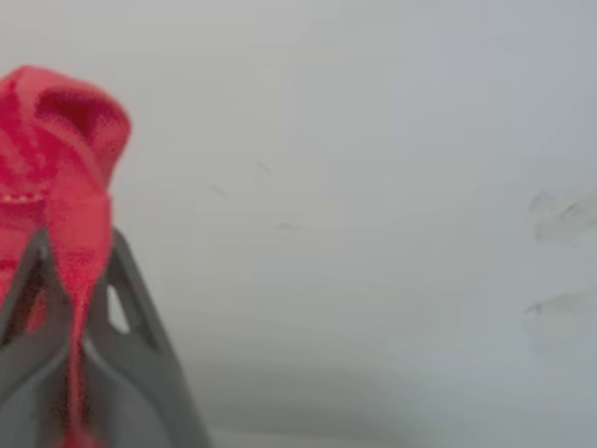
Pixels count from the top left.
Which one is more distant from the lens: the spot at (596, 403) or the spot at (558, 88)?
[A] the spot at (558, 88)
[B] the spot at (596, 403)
[B] the spot at (596, 403)

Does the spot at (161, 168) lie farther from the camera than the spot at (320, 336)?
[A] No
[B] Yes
[A] No

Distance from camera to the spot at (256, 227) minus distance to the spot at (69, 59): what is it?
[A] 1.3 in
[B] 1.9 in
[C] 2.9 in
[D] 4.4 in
[D] 4.4 in

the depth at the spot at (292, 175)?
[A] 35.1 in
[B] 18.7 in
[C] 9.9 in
[B] 18.7 in

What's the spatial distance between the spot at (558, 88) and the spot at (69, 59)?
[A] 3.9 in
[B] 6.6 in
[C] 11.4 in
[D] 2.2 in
[C] 11.4 in

